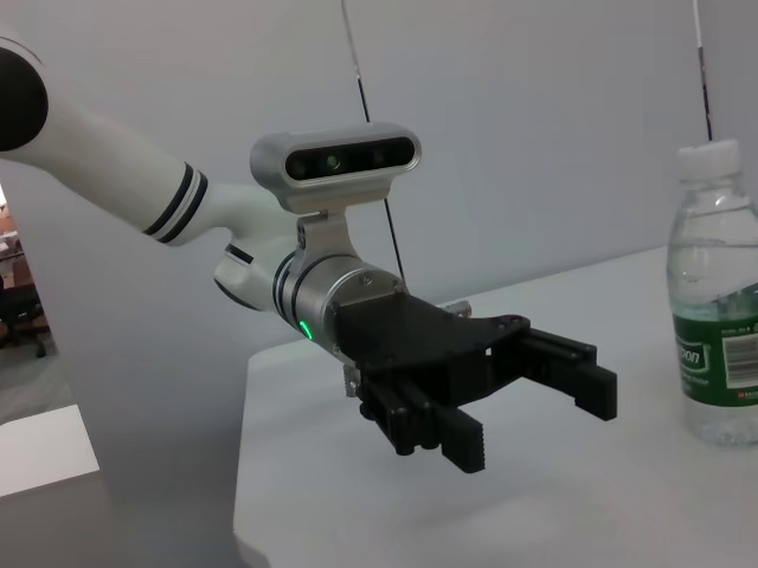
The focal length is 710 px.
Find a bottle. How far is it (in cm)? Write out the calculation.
Location: (715, 320)
Edge pixels: (711, 142), (711, 443)
Apparent size = 443 - 142 = 301 px
Physical size ≈ 18.0 cm
Distance = focal length * physical size / apparent size = 710 * 18.0 / 301 = 42.5 cm
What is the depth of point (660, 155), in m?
0.877
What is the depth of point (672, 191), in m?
0.889
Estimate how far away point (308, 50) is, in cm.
78.7
